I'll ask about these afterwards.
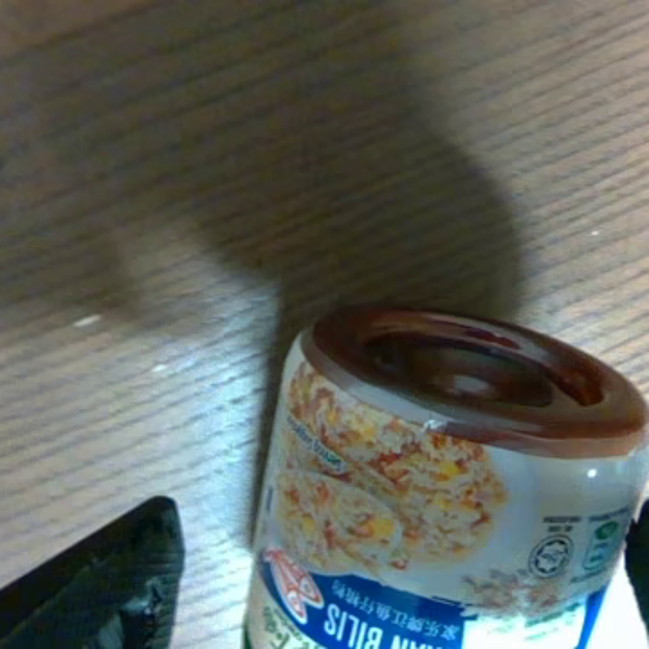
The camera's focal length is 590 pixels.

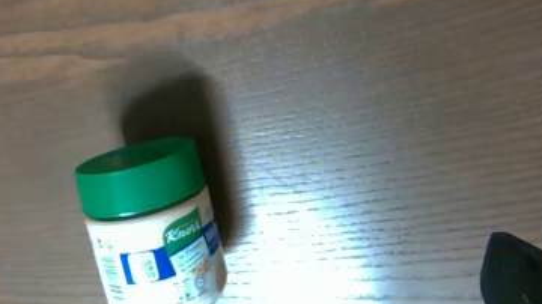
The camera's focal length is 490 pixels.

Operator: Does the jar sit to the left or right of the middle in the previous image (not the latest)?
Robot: right
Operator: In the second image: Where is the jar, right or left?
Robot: left
